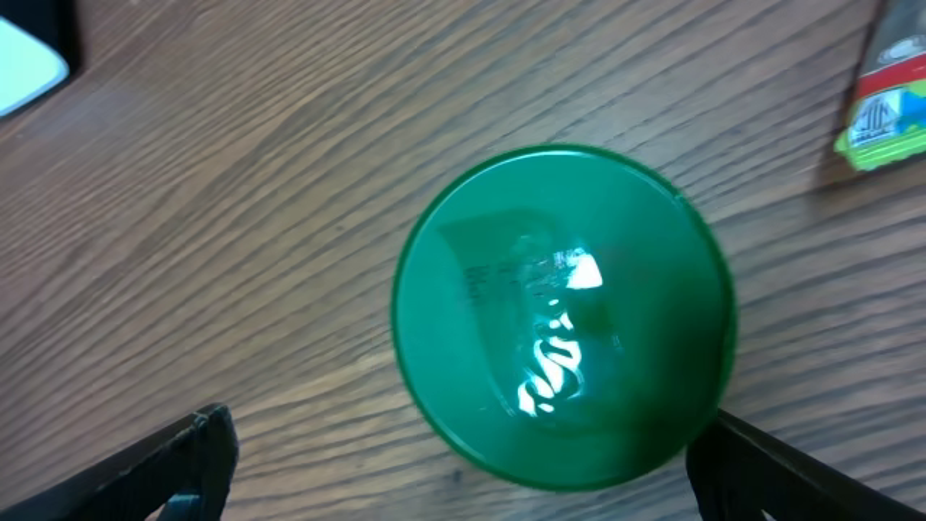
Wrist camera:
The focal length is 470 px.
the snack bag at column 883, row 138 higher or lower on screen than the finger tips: Higher
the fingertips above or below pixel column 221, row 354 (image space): Below
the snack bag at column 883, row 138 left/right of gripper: Right
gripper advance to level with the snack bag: 0.044 metres
